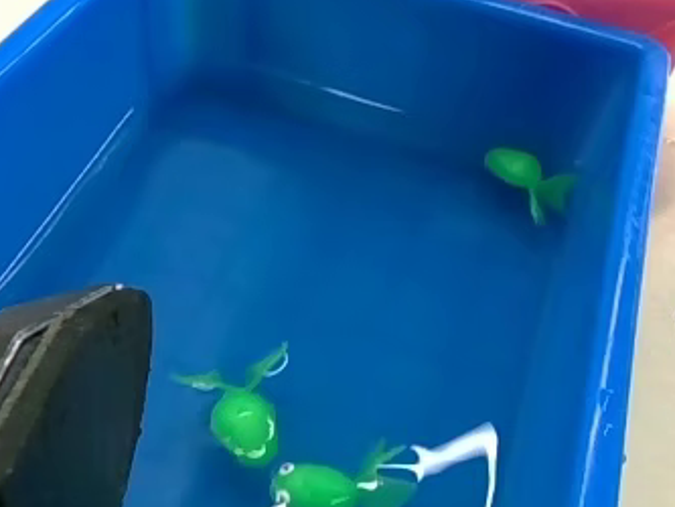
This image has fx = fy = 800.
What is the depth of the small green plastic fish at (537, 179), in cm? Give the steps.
Actual span ≈ 3.0 cm
Edges: (509, 148), (564, 210)
Span in pixels = √((564 - 509)² + (210 - 148)²) = 83 px
Distance from the camera = focal length · actual span / span in pixels = 800 · 3.0 / 83 = 28.9 cm
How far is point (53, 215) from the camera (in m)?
0.246
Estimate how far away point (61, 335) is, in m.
0.072
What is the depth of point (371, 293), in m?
0.257
